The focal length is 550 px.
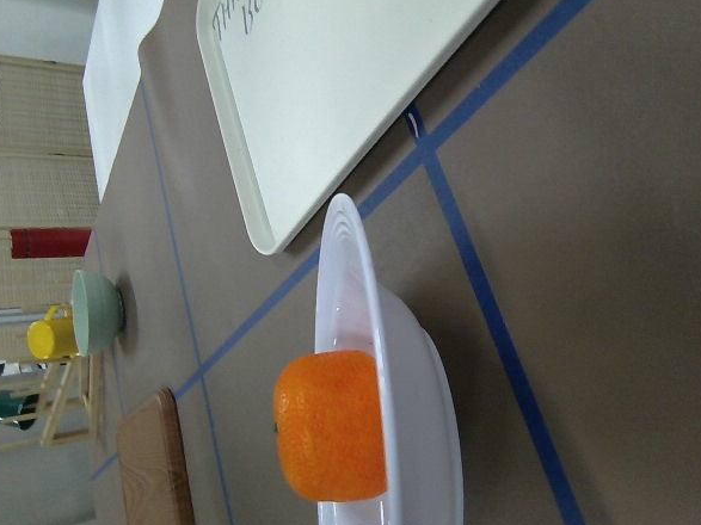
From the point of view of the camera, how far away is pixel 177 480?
646mm

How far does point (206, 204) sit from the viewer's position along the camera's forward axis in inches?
21.54

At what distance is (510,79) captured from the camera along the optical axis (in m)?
0.24

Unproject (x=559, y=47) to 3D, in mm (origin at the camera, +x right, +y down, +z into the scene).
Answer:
(83, -86, 220)

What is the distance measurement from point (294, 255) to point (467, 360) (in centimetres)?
17.8

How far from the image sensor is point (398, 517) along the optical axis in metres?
0.14

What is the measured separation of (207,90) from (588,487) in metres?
0.46

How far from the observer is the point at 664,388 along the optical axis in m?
0.19

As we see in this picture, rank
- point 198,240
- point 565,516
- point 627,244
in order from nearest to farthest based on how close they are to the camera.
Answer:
point 627,244
point 565,516
point 198,240

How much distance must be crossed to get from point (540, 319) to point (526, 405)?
0.04 m

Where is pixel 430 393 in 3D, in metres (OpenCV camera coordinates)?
(0.025, 0.040, 0.171)

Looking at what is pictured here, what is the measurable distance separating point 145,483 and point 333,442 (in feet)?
2.17

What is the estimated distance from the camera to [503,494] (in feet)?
0.83

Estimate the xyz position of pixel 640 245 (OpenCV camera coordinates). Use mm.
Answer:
(104, -6, 198)

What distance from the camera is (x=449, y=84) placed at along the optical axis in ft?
0.88

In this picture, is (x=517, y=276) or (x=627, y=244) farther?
(x=517, y=276)

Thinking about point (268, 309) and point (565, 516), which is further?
point (268, 309)

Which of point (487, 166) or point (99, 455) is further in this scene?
point (99, 455)

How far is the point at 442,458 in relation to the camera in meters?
0.16

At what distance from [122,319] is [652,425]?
806mm

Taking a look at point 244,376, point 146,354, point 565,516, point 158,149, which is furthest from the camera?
point 146,354

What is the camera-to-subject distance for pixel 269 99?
0.42 meters

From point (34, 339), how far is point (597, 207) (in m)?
0.97
